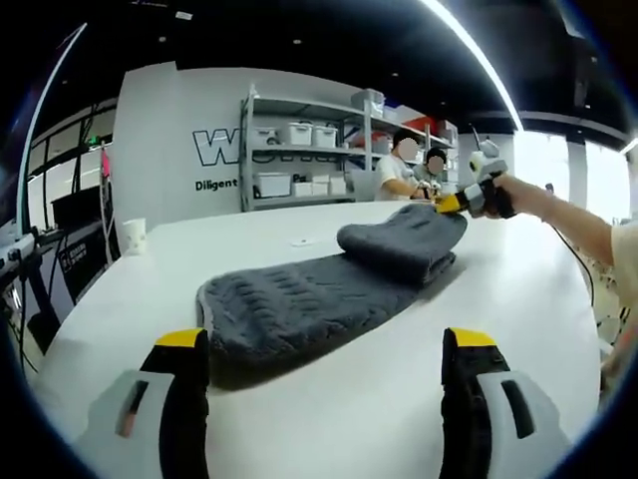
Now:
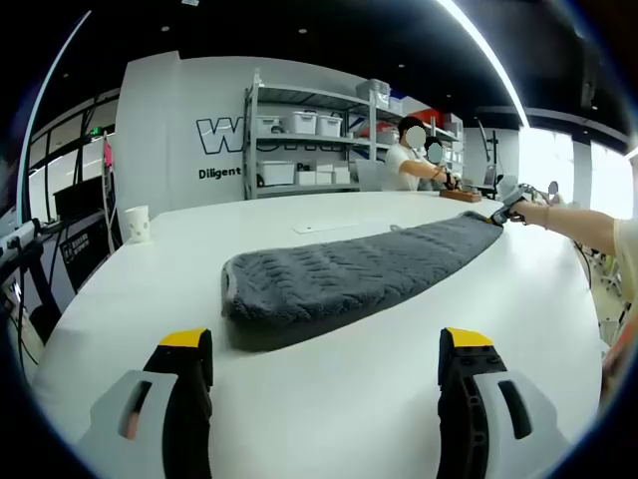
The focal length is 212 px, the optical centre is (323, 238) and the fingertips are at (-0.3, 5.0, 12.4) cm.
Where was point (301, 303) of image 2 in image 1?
[283, 335]
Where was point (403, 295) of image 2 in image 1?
[388, 314]
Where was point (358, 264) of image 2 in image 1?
[340, 284]
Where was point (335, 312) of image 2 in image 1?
[320, 340]
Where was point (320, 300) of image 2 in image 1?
[303, 329]
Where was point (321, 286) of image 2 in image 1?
[302, 312]
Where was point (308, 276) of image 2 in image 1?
[287, 301]
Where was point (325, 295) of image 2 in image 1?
[308, 323]
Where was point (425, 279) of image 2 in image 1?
[410, 295]
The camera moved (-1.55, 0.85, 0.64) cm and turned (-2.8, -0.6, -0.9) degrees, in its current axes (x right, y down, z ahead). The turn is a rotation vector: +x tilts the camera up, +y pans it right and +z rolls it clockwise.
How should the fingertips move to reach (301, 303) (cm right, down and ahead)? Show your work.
In image 1: (283, 335)
Lens distortion: too large to triangulate
Depth ≈ 17.0 cm
Right of the camera ≈ -1.8 cm
Down from the camera ≈ 5.4 cm
From the fingertips = (right, down, depth) − fingertips = (-1.8, 5.4, 17.0) − (-0.3, 5.0, 12.4) = (-1.5, 0.4, 4.6) cm
Would closing now pinch that exact spot? no
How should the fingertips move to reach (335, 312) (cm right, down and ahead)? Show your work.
In image 1: (320, 340)
Lens distortion: too large to triangulate
Depth ≈ 17.7 cm
Right of the camera ≈ 1.0 cm
Down from the camera ≈ 6.4 cm
From the fingertips = (right, down, depth) − fingertips = (1.0, 6.4, 17.7) − (-0.3, 5.0, 12.4) = (1.3, 1.4, 5.3) cm
Would closing now pinch that exact spot? no
